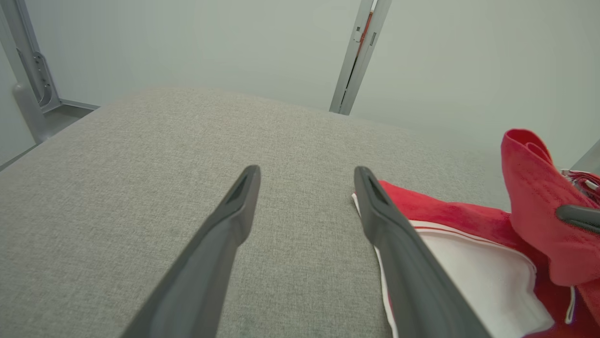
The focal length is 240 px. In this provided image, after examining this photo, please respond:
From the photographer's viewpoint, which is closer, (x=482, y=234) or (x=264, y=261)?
(x=264, y=261)

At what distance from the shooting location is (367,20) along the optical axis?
2.052ft

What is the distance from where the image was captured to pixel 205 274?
6.3 cm

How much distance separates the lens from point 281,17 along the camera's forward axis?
63.0 centimetres

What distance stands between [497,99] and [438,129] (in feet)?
0.650

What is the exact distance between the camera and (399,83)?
28.42 inches

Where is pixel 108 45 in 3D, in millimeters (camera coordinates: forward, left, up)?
(693, 601, 387)

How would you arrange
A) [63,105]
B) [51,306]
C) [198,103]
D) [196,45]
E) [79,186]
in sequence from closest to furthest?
1. [51,306]
2. [79,186]
3. [198,103]
4. [196,45]
5. [63,105]

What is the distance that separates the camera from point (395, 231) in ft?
0.240

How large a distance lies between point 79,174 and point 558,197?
40.5 cm

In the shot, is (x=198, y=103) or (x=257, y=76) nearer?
(x=198, y=103)

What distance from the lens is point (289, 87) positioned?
75.1 cm

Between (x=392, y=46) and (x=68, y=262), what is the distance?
0.787 m

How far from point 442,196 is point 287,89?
0.582 m

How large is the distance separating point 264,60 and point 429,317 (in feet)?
2.490

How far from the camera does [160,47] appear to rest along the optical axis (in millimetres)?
691

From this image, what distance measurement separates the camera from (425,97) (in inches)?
29.25

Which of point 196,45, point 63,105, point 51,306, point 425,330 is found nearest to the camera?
point 425,330

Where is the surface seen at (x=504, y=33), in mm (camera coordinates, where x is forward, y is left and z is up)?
(619, -579, 382)

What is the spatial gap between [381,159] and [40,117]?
0.849m

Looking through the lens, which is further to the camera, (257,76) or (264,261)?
(257,76)

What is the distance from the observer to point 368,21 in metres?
0.628

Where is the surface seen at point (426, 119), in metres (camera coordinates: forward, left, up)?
(0.787, -0.432, 0.171)
